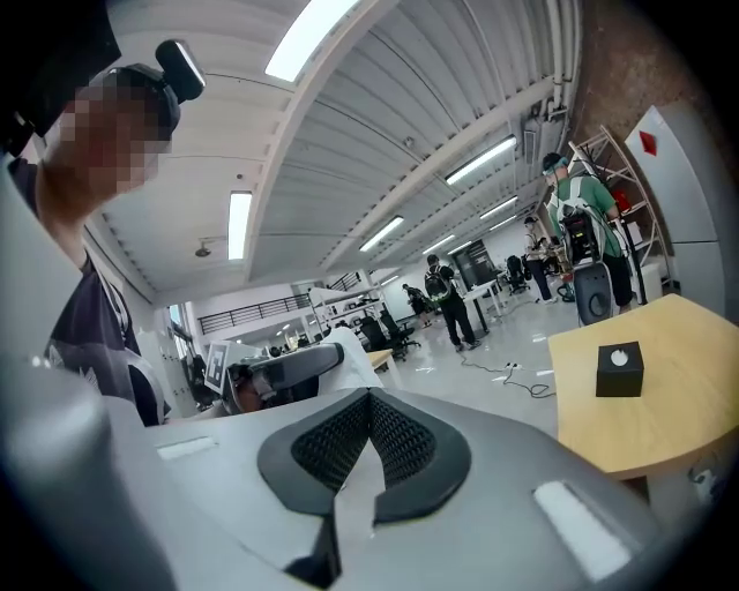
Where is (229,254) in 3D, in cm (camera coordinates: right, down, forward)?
(-182.9, -58.8, 187.9)

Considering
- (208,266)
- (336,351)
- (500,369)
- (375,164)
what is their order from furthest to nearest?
(208,266) > (375,164) > (500,369) > (336,351)

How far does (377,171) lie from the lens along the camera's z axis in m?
2.10

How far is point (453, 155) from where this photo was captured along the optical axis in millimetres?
1903

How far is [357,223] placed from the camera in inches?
128.65

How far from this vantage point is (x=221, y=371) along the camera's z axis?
160 mm

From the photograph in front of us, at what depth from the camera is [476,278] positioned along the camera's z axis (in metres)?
4.59

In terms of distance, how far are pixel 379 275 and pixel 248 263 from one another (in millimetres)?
3322

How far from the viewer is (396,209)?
3.15 metres

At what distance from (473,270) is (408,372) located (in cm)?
364.3

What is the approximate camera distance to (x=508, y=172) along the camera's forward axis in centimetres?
281.0

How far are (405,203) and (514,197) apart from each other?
332.9 centimetres

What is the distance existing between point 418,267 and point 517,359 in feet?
11.57

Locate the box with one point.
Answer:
[620,369]

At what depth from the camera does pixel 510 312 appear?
127.07 inches

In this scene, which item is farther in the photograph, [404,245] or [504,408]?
[404,245]

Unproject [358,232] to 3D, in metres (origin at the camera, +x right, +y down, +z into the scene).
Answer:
(-0.227, -1.342, 3.357)

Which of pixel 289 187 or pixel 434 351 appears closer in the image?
pixel 289 187
